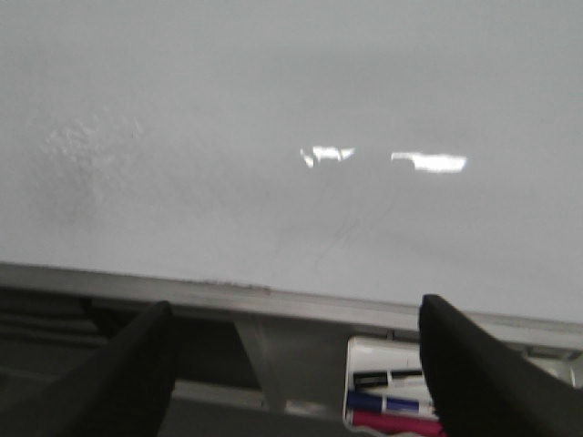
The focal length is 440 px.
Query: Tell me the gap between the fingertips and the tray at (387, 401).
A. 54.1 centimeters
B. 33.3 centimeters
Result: B.
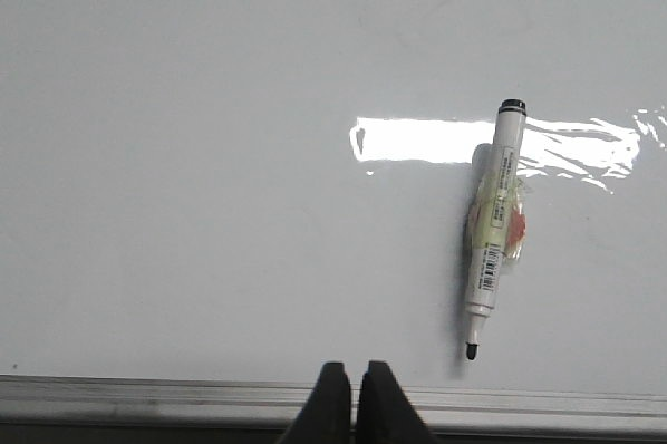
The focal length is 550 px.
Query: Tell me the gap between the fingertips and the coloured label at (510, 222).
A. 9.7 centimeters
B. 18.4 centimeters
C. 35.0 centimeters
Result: B.
